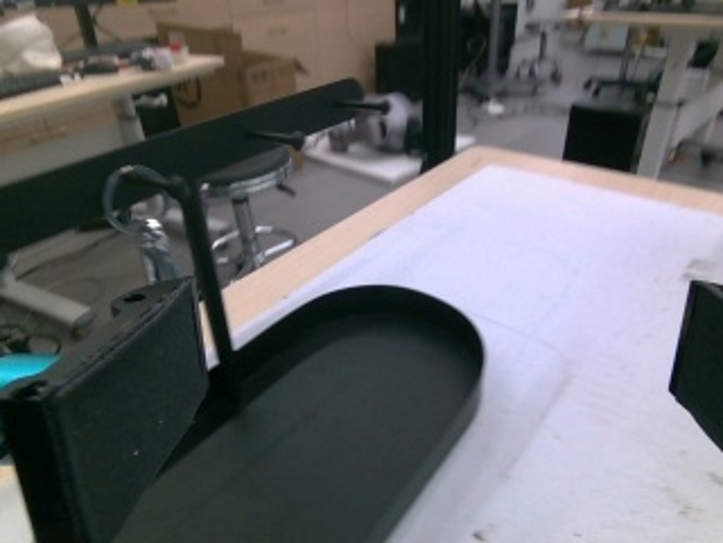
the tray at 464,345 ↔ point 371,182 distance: 202 cm
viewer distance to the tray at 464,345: 37 cm
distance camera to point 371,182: 233 cm
